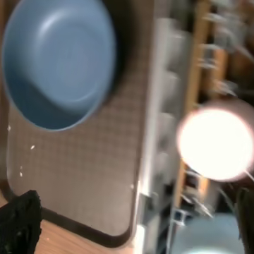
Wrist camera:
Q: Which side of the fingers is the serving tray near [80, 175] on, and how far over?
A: 3.5 in to the left
